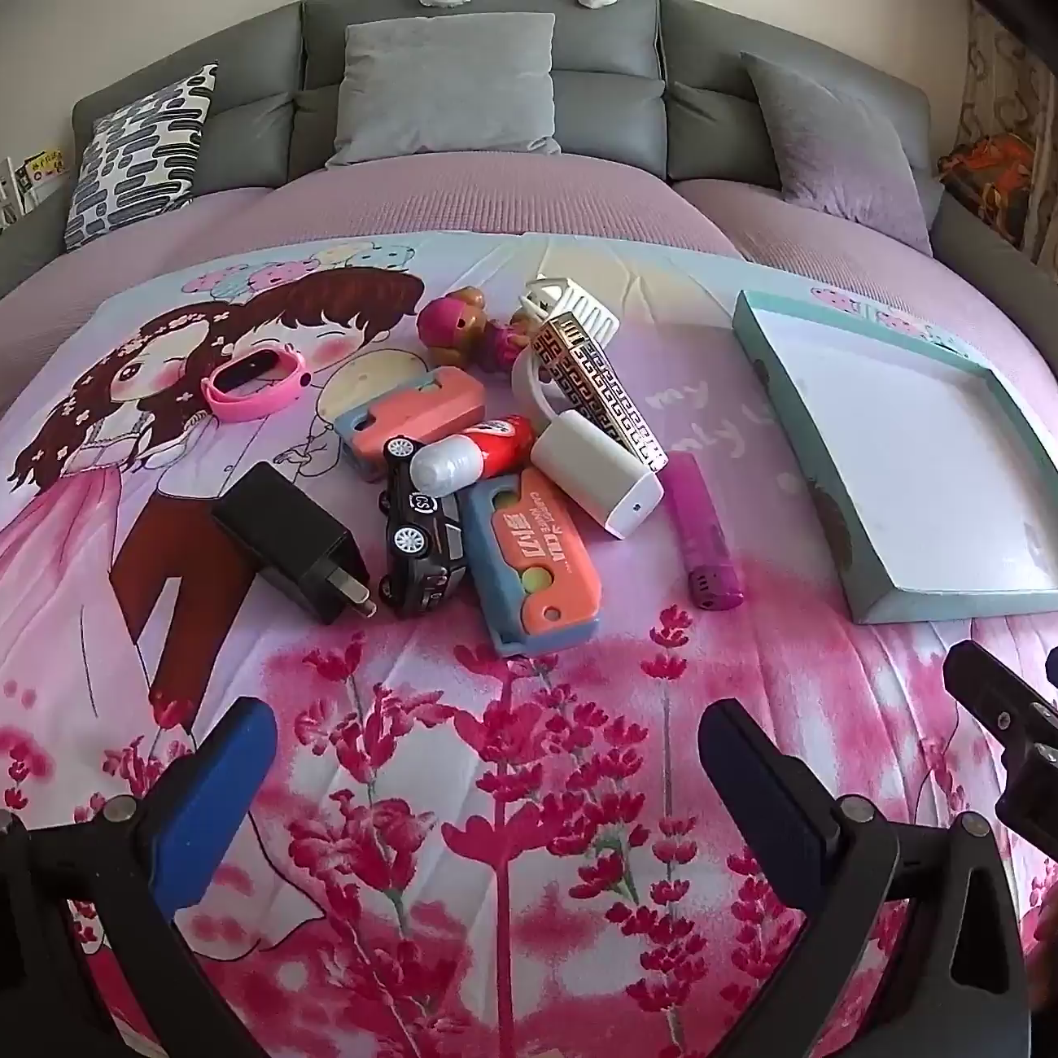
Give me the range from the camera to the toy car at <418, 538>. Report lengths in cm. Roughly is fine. about 16 centimeters
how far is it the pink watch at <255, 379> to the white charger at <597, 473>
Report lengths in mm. about 221 millimeters
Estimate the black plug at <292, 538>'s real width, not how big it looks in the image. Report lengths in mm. about 28 millimeters
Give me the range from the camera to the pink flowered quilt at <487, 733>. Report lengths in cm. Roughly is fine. about 15 centimeters
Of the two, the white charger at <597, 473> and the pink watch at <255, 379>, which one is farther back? the pink watch
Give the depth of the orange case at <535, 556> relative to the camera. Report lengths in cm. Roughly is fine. about 17 centimeters
